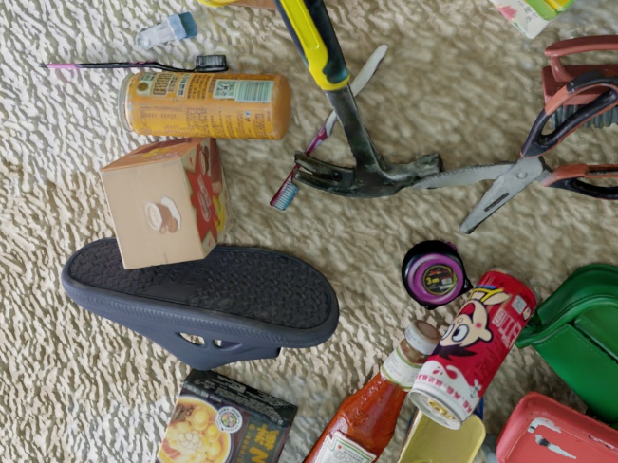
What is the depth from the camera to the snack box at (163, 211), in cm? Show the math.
Opposite edges: (156, 142), (177, 262)
Real size across the view ≈ 11.0 cm
Size in pixels = √((177 − 156)² + (262 − 142)²) = 122 px
Focal length ≈ 870 px
Depth = focal length × real size ÷ size in pixels = 870 × 11.0 ÷ 122 = 78.4 cm
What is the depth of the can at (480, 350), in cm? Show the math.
Opposite edges: (515, 277), (430, 418)
Real size across the view ≈ 13.9 cm
Size in pixels = √((515 − 430)² + (418 − 277)²) = 165 px
Depth = focal length × real size ÷ size in pixels = 870 × 13.9 ÷ 165 = 73.3 cm
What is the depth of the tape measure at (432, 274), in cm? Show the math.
Opposite edges: (420, 242), (445, 304)
Real size across the view ≈ 6.0 cm
Size in pixels = √((445 − 420)² + (304 − 242)²) = 67 px
Depth = focal length × real size ÷ size in pixels = 870 × 6.0 ÷ 67 = 77.9 cm
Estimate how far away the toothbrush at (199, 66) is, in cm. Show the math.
Opposite edges: (40, 63), (227, 63)
Real size across the view ≈ 17.3 cm
Size in pixels = 227 − 40 = 187 px
Depth = focal length × real size ÷ size in pixels = 870 × 17.3 ÷ 187 = 80.5 cm
